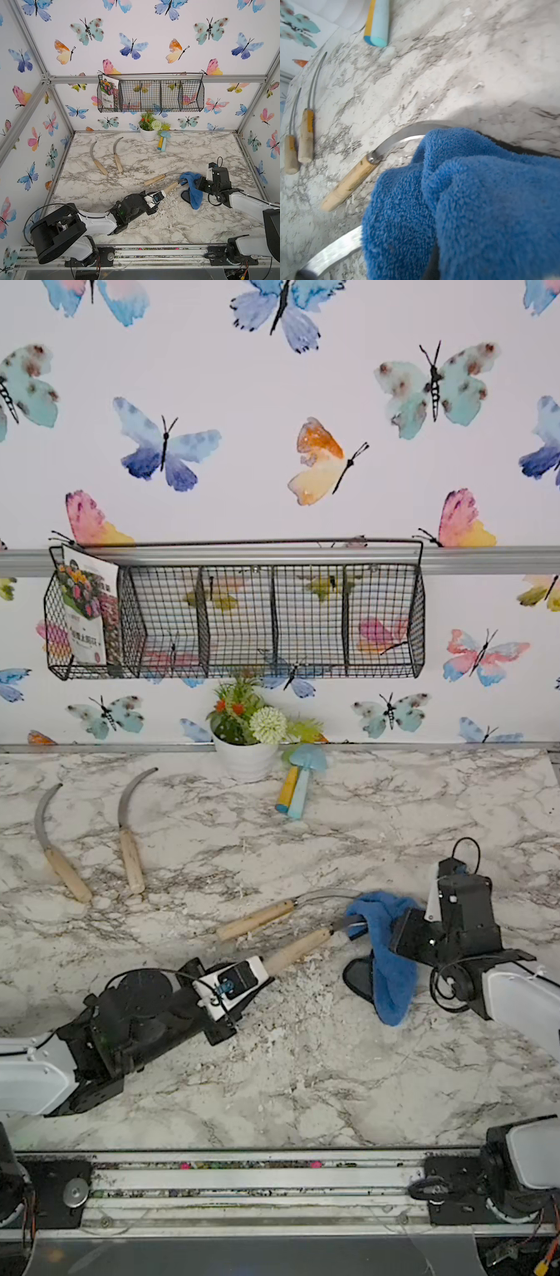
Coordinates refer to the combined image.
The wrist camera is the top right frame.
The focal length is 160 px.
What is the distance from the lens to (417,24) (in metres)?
0.236

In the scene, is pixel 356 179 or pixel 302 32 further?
pixel 302 32

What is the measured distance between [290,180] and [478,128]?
53.9 centimetres

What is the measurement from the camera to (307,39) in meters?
0.572

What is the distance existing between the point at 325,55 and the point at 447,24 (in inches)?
16.61

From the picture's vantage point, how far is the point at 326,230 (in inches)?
12.53

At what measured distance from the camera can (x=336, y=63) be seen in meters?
0.426

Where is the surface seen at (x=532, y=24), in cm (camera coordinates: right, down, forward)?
(10.1, -9.7, 12.2)

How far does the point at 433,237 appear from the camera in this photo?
83 millimetres

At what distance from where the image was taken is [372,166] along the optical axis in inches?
9.22

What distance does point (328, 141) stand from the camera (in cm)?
37.9

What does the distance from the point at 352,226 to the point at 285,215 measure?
1.042 feet

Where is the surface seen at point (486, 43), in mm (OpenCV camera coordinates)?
(70, -94, 152)

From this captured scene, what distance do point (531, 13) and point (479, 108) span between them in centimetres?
9.2

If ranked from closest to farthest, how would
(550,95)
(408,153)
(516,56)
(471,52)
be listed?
1. (550,95)
2. (516,56)
3. (471,52)
4. (408,153)

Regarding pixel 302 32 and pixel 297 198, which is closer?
pixel 297 198

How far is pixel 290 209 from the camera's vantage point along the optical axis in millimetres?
459
